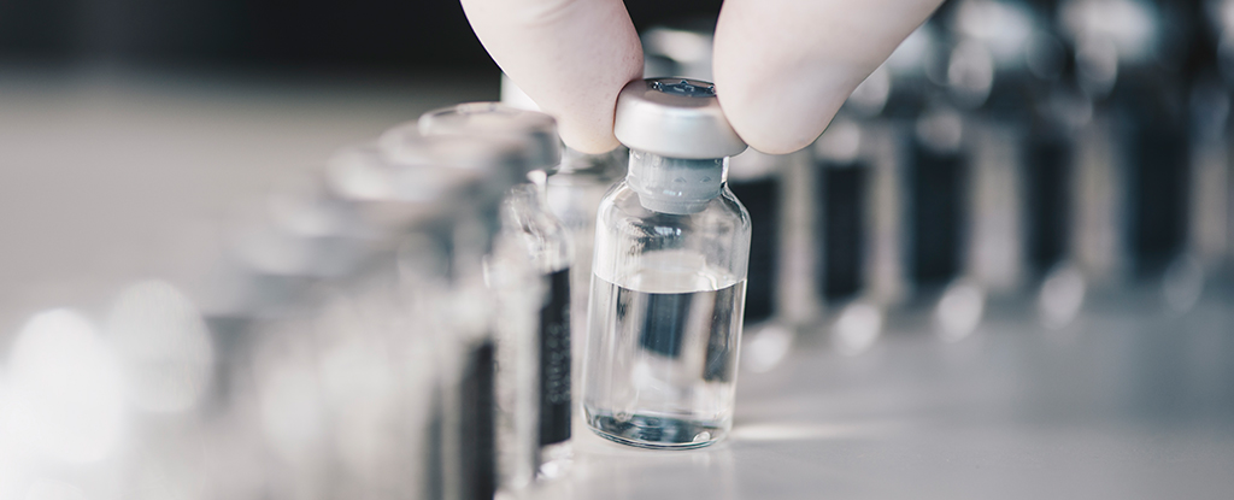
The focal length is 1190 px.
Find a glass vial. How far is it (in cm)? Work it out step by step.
Position in the image: (668, 274)
Endpoints: (658, 447), (680, 80)
Size in pixels = √((680 − 658)² + (447 − 80)²) = 368 px
Physical size ≈ 3.9 cm
Distance = focal length × physical size ÷ size in pixels = 1190 × 3.9 ÷ 368 = 12.6 cm
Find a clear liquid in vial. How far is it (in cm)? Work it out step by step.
Position in the image: (663, 357)
Endpoints: (641, 446), (683, 270)
Size in pixels = √((683 − 641)² + (446 − 270)²) = 181 px
Physical size ≈ 1.9 cm
Distance = focal length × physical size ÷ size in pixels = 1190 × 1.9 ÷ 181 = 12.5 cm
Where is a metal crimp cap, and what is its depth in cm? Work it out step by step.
Position in the image: (674, 119)
Endpoints: (617, 104), (744, 142)
Size in pixels = √((744 − 617)² + (142 − 104)²) = 133 px
Physical size ≈ 1.3 cm
Distance = focal length × physical size ÷ size in pixels = 1190 × 1.3 ÷ 133 = 11.6 cm
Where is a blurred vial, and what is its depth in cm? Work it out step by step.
Position in the image: (545, 269)
Endpoints: (504, 106), (563, 469)
Size in pixels = √((563 − 504)² + (469 − 106)²) = 368 px
Physical size ≈ 3.7 cm
Distance = focal length × physical size ÷ size in pixels = 1190 × 3.7 ÷ 368 = 12.0 cm
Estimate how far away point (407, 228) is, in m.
0.097
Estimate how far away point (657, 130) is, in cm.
11.2
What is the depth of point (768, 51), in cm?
11.4
